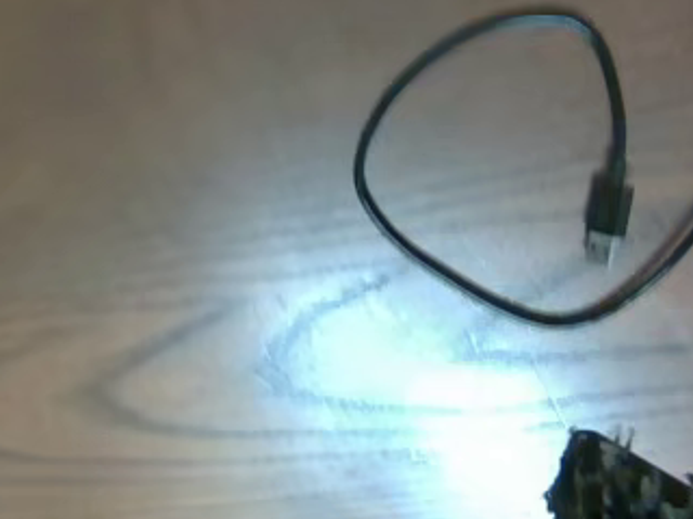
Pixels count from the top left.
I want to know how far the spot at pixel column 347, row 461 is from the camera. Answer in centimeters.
About 35.5cm from the camera.
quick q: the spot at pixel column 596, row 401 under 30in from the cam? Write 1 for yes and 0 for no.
1
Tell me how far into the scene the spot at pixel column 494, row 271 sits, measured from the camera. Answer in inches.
Depth: 12.5in.
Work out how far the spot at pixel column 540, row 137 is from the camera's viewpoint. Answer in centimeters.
I'd say 30.0cm.
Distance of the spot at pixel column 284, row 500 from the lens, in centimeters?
Its depth is about 36.6cm.
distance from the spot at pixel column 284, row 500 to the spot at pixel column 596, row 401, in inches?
My estimate is 6.3in.
